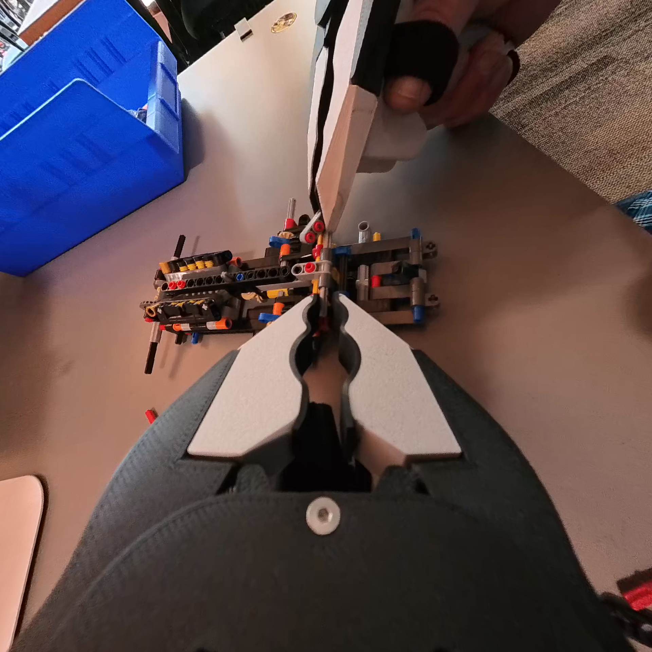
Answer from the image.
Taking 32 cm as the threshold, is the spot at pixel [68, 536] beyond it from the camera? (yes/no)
no

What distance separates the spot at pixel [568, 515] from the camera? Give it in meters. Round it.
0.11 m

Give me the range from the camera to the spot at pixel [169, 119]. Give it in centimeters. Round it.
28 cm

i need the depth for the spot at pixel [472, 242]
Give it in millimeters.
163 mm

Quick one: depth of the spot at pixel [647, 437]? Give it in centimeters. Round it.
11 cm

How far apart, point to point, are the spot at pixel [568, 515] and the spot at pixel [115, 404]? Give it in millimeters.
288 mm

